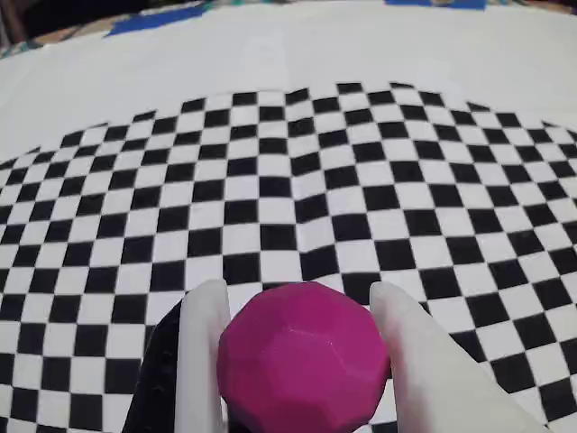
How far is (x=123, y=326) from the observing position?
22.5cm

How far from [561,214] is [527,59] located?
216 millimetres

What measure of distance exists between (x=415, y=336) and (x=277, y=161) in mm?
236

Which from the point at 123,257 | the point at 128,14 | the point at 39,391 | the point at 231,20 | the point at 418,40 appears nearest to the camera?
the point at 39,391

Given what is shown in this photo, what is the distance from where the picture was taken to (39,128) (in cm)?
36.2

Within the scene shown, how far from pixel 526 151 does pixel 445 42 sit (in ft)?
0.560

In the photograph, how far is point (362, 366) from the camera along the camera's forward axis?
0.086m

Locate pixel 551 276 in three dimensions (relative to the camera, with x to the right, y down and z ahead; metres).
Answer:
(0.123, 0.034, 0.241)

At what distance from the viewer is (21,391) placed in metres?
0.191

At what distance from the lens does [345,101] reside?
14.10 inches

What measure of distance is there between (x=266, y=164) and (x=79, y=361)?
0.556ft

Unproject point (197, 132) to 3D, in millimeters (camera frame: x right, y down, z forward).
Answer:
(-90, -58, 341)

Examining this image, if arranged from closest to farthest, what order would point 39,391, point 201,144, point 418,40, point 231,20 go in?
1. point 39,391
2. point 201,144
3. point 418,40
4. point 231,20

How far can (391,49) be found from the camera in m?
0.424

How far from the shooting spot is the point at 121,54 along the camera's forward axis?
449mm

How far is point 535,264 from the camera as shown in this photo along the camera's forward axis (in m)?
0.248

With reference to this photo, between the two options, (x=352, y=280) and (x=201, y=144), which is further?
(x=201, y=144)

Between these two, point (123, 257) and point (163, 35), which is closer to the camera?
point (123, 257)

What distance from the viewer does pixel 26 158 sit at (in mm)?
331

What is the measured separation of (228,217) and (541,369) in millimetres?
187

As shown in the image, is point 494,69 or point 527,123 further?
point 494,69

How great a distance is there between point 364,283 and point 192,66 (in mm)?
277

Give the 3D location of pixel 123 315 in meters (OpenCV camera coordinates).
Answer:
(-0.103, 0.052, 0.230)
